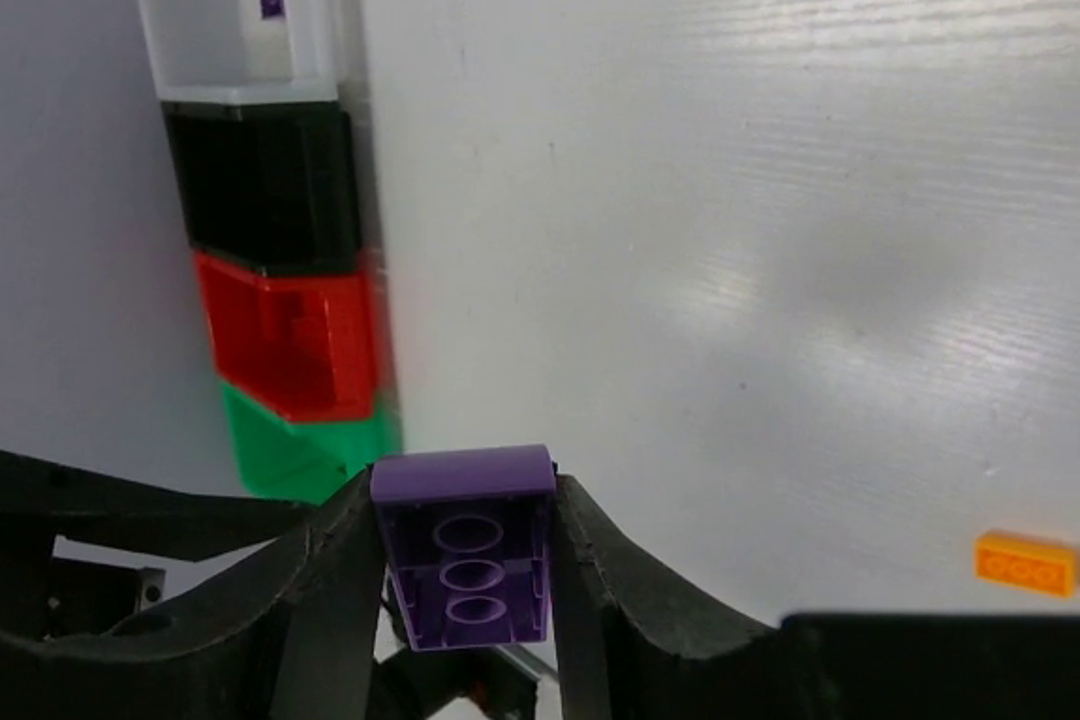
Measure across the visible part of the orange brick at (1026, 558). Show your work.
Real size ≈ 2.0 cm
Endpoints: (1020, 588), (1031, 538)
Size in pixels = √((1031 - 1020)² + (588 - 538)²) = 51 px
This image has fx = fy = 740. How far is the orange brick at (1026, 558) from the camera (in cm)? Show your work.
Distance from the camera = focal length × real size / size in pixels = 740 × 2.0 / 51 = 29.0 cm
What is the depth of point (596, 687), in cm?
7.3
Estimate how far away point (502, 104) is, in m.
0.420
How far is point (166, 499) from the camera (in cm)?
23.4
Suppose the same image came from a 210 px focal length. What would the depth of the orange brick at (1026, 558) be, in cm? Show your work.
Distance from the camera = focal length × real size / size in pixels = 210 × 2.0 / 51 = 8.2 cm
